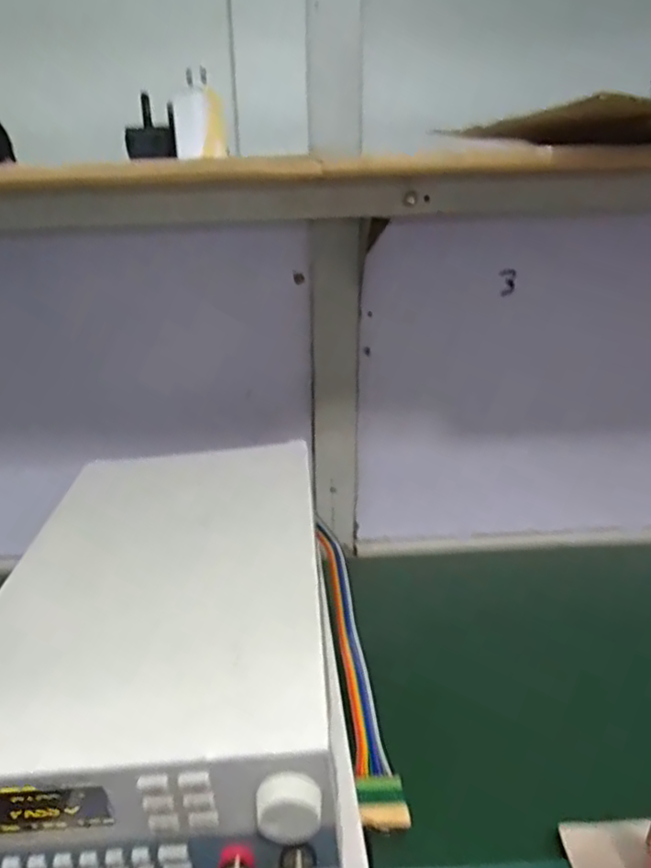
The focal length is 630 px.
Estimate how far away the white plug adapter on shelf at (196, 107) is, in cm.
47.7
